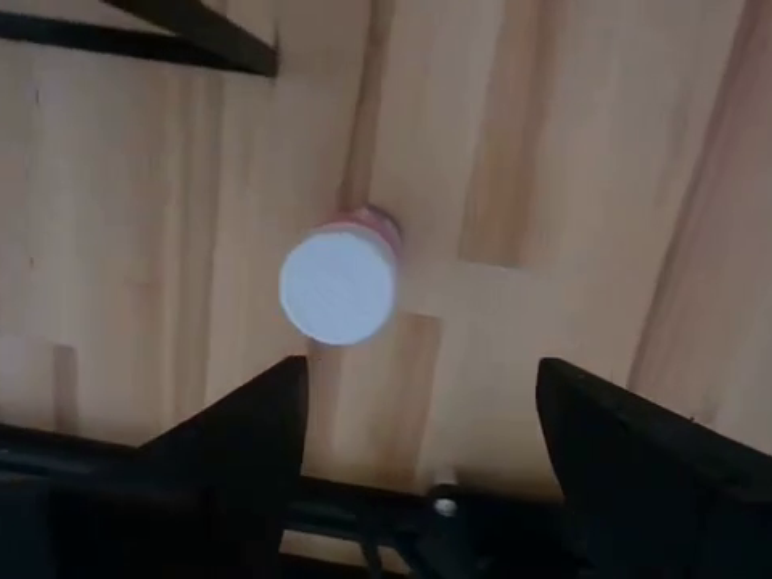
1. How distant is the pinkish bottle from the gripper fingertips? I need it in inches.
2.5
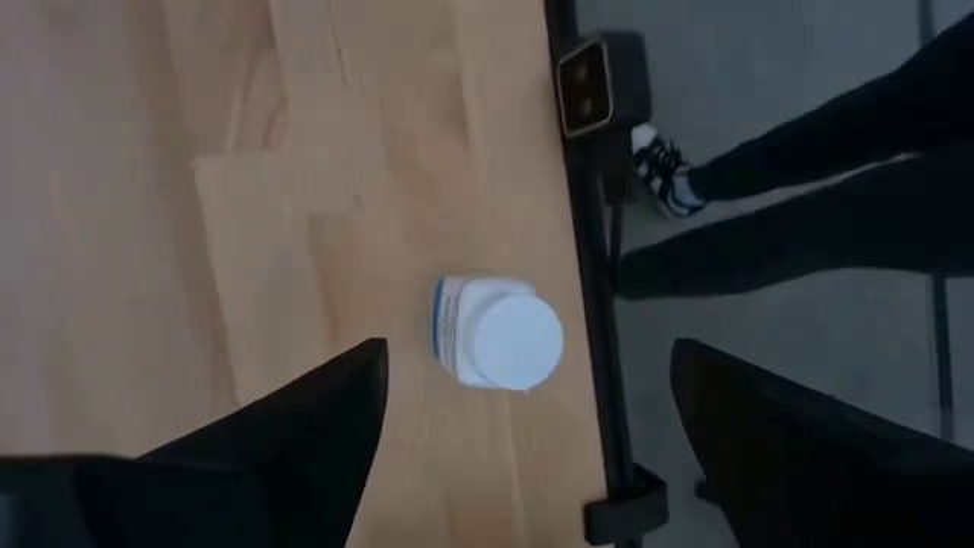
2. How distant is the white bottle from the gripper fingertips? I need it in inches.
3.5
